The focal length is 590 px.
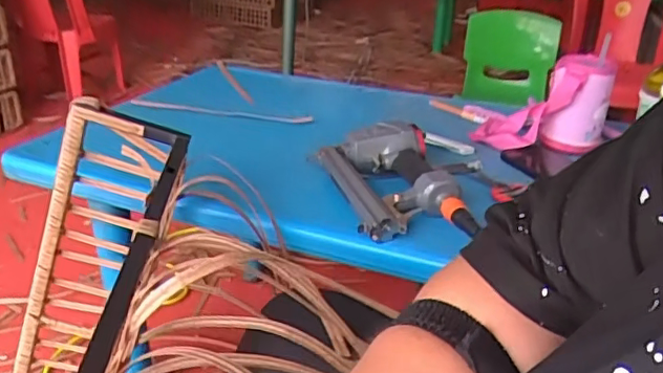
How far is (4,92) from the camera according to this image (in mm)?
2019

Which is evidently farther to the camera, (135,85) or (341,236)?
(135,85)

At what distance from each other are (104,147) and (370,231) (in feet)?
1.046

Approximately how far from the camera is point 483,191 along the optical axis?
0.778 m

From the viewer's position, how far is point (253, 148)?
1116mm

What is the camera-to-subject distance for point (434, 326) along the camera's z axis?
11.36 inches

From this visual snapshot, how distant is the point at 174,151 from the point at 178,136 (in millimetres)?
22

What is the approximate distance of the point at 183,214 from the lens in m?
0.756

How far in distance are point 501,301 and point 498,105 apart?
5.568 ft

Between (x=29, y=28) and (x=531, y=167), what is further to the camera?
(x=29, y=28)

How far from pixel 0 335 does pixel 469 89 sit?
148.0 cm

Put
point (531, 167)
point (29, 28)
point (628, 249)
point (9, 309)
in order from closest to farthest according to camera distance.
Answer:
point (628, 249) < point (531, 167) < point (9, 309) < point (29, 28)

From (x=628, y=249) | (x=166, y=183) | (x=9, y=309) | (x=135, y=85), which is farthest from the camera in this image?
(x=135, y=85)

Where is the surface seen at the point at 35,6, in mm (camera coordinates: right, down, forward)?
(-1064, -646, 2116)

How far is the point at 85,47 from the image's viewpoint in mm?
2268

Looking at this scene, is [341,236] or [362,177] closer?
[341,236]

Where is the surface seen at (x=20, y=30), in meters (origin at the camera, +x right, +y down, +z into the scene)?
(-1.154, -0.578, 2.187)

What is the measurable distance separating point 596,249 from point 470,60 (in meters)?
1.748

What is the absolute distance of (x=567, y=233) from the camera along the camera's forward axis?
28.2 centimetres

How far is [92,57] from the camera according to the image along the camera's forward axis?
2311 mm

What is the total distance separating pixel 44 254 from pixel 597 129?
0.803 meters

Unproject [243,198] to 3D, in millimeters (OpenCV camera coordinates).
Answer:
(-98, 13, 656)

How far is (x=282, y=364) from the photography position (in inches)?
15.01
